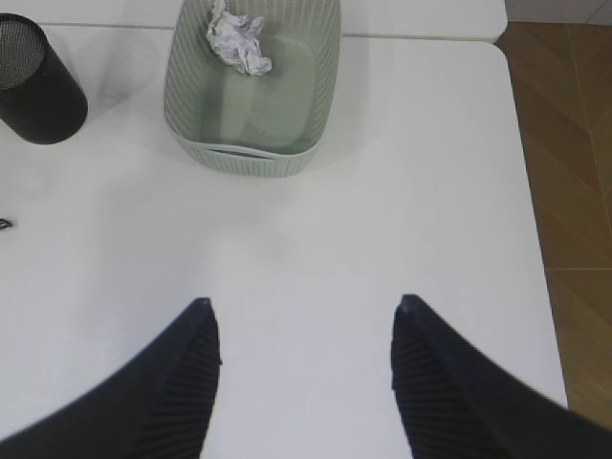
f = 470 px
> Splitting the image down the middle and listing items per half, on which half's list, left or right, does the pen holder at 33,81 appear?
left
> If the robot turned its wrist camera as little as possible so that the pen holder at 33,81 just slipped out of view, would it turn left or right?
right
